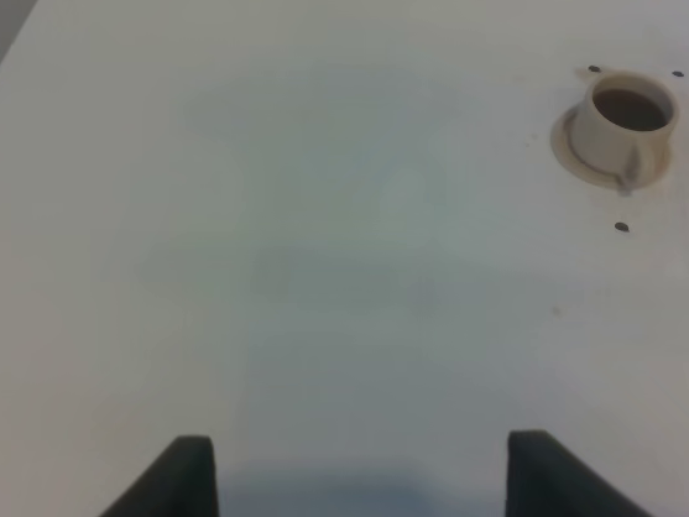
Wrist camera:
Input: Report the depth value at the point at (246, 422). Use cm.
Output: ~35.1 centimetres
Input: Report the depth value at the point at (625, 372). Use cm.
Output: ~37.5 centimetres
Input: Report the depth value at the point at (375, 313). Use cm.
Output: ~38.7 centimetres
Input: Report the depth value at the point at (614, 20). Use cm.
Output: ~52.5 centimetres
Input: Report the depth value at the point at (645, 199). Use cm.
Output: ~43.7 centimetres
